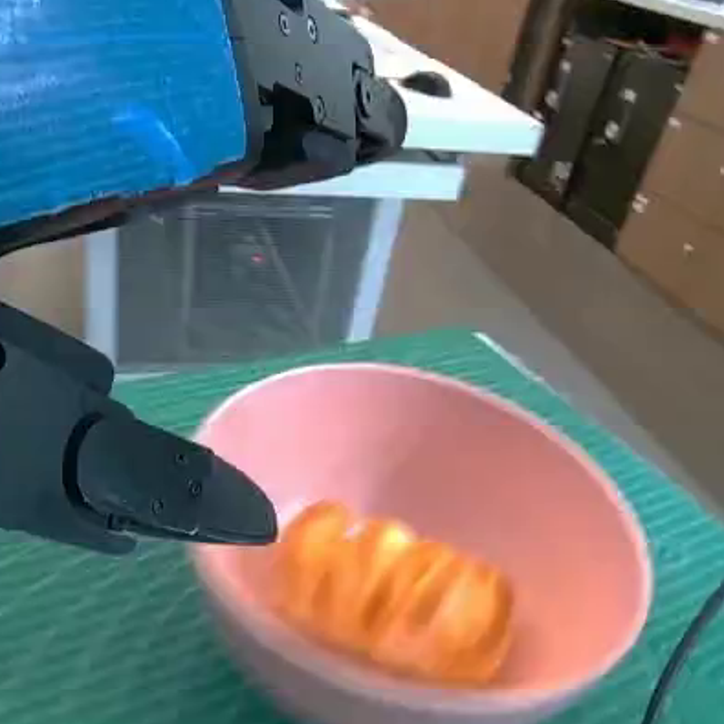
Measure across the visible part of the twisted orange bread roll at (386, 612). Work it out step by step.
Physical size ~ 6.4 cm
Edge pixels: (366, 660), (419, 535)
Apparent size = sqrt((419 - 366)**2 + (660 - 535)**2) = 136 px
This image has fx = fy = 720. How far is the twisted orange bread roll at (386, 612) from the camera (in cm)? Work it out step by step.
Depth = focal length * physical size / apparent size = 720 * 6.4 / 136 = 33.9 cm
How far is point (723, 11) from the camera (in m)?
2.146
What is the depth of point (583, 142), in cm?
266.8
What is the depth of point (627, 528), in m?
0.311
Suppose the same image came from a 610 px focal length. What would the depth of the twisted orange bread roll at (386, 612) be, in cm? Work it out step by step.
Depth = focal length * physical size / apparent size = 610 * 6.4 / 136 = 28.7 cm
